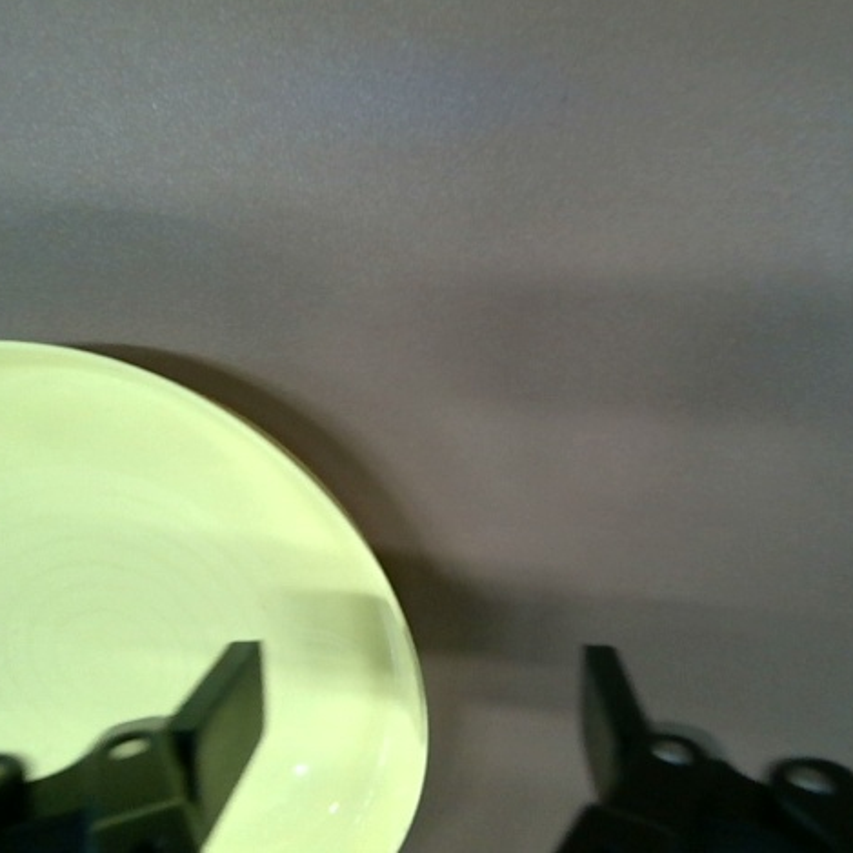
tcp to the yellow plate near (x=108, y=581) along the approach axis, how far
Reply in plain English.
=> The approach depth from the fingertips to the yellow plate near (x=108, y=581) is about 2.0 cm.
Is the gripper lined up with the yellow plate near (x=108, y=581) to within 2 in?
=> No.
